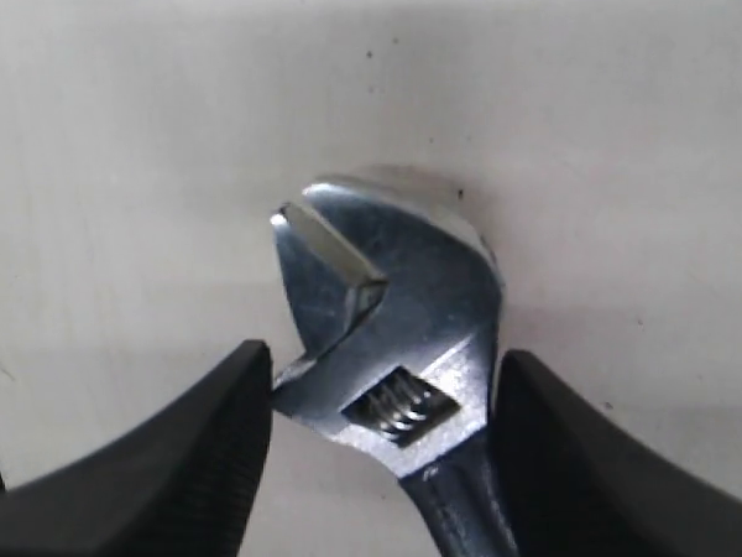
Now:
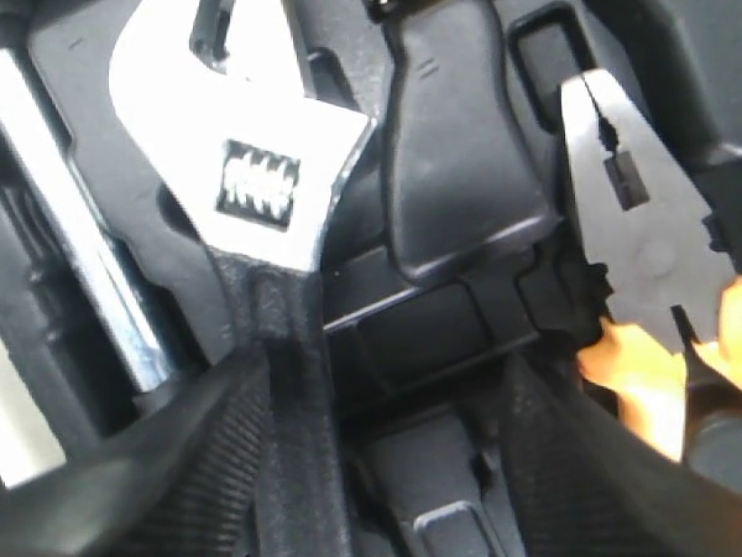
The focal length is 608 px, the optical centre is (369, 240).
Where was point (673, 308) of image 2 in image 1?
out of view
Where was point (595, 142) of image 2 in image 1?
out of view
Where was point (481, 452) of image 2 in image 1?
out of view
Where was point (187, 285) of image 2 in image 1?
out of view
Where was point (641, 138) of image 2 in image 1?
out of view
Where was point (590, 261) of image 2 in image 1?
out of view
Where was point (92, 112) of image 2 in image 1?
out of view
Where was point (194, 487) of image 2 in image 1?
on the gripper
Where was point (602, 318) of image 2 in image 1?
out of view
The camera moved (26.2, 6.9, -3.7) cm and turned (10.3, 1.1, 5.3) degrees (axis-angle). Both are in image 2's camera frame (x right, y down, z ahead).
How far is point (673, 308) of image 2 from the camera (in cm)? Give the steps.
Match in image 1: out of view, so can't triangulate
Estimated depth ≈ 12.8 cm
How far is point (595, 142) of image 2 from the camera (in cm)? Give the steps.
Match in image 1: out of view, so can't triangulate
Estimated depth ≈ 12.4 cm
